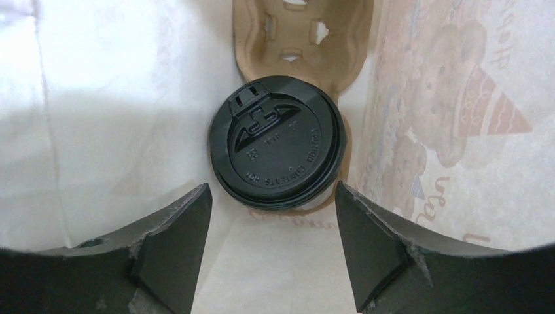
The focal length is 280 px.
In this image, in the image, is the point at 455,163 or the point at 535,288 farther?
the point at 455,163

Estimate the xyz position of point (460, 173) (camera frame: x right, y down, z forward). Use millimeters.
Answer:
(91, 8, 138)

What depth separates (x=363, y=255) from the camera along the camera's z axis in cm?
10.2

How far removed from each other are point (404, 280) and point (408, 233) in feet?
0.053

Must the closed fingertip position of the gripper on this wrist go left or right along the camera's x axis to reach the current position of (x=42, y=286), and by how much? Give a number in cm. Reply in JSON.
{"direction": "left", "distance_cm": 3.6}

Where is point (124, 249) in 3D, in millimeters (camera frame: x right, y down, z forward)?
(-35, 21, 66)

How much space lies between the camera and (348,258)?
0.123m

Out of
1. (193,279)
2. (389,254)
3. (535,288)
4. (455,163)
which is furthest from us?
(455,163)

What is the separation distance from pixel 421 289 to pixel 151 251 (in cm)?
6.8

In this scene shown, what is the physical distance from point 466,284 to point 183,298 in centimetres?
9.1

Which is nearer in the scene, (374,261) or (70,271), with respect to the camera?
(70,271)

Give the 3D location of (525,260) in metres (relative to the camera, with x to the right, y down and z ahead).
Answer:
(0.035, 0.015, 0.040)

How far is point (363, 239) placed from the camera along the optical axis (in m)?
0.102

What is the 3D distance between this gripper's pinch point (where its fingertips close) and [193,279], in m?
0.057

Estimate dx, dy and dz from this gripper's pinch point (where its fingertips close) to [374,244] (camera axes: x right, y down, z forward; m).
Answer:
(0.033, 0.011, -0.059)

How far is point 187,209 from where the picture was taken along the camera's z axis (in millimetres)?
107

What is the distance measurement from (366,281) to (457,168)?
8.1cm

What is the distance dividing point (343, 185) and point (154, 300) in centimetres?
9.4

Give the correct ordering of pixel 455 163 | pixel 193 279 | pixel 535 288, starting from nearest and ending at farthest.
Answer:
pixel 535 288
pixel 193 279
pixel 455 163

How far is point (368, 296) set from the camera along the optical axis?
0.315ft

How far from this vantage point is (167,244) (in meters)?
0.088

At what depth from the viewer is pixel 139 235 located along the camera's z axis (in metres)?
0.080

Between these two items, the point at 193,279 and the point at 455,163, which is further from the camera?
the point at 455,163

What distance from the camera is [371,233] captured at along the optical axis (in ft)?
0.307

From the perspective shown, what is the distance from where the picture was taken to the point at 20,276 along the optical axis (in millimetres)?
42

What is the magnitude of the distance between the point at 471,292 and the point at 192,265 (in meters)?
0.096
